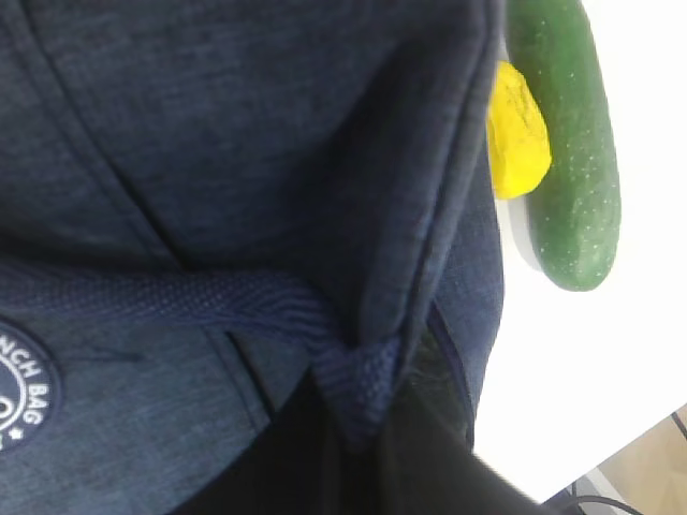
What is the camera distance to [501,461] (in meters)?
0.32

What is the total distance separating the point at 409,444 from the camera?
77 millimetres

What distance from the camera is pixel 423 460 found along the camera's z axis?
2.88 inches

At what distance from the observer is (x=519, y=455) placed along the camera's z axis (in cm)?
32.1

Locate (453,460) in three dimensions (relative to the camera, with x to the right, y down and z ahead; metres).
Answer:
(0.015, 0.030, 0.073)

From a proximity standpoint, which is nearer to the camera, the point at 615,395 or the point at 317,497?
the point at 317,497

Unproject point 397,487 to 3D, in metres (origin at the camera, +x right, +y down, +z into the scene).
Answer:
(0.007, 0.031, 0.066)

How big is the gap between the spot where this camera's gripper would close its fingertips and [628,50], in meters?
0.28

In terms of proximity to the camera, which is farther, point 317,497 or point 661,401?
point 661,401

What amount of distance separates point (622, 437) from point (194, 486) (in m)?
0.29

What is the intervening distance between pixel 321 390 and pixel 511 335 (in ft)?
0.79

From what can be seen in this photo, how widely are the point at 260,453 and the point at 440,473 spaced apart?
2.5 centimetres

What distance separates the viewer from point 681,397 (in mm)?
345

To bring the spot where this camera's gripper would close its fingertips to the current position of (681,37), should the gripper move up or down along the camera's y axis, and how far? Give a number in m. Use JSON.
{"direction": "up", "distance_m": 0.152}

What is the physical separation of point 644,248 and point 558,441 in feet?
0.42

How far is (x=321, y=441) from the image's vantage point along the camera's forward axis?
0.08 m

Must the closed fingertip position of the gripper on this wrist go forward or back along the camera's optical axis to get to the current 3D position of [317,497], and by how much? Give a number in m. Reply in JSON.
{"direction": "back", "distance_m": 0.056}

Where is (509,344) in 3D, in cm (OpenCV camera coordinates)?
(9.7, 6.1, 31.1)

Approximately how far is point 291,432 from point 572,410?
0.30 m

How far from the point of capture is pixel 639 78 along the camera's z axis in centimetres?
31.1

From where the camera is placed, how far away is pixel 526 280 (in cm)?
30.9

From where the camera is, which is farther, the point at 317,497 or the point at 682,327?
the point at 682,327

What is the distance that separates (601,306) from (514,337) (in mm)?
60

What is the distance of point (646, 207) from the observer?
0.32 metres

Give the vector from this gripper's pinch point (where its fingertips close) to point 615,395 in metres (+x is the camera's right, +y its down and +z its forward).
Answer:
(0.168, 0.065, 0.213)
